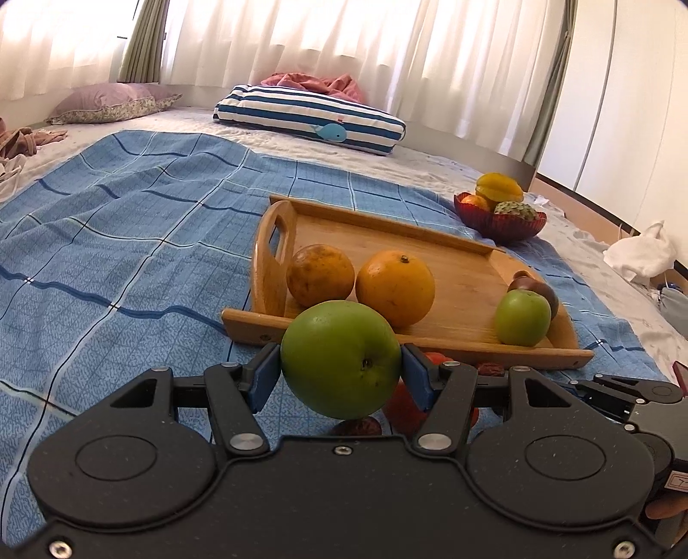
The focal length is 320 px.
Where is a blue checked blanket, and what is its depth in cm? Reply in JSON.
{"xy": [125, 251], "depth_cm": 26.0}
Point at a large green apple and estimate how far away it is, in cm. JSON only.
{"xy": [340, 352], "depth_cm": 12.5}
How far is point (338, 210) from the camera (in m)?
0.428
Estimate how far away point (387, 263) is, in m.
0.249
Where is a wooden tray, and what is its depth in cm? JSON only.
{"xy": [471, 272], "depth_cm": 40.7}
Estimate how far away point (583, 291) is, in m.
0.483
